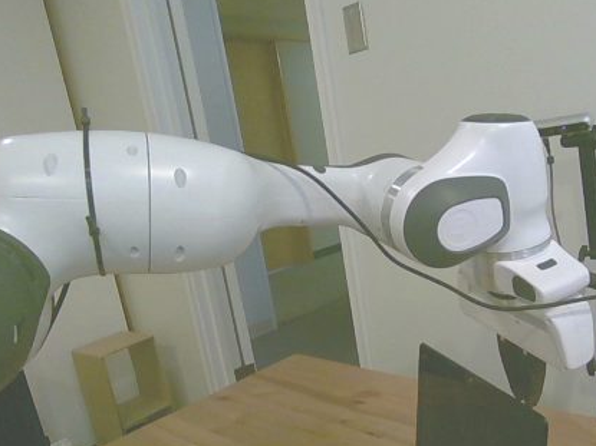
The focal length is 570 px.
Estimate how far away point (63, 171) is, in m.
0.375
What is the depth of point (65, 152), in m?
0.379
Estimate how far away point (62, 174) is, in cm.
37.4
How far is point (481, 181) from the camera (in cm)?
51.4
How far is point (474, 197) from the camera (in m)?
0.503
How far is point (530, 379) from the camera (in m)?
0.656
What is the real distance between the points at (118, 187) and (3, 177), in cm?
6.8
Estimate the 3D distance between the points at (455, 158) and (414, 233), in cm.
8.1
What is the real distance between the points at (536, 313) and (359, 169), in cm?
23.8
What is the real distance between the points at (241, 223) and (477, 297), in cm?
33.8
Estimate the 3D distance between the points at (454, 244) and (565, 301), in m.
0.133
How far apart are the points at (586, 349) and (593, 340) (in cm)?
1.2
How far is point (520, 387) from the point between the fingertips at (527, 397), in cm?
1.5
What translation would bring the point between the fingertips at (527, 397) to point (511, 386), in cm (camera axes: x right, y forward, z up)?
-1.9, 0.2, 1.4
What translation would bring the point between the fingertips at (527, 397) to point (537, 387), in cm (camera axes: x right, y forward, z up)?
0.4, -3.2, 1.8
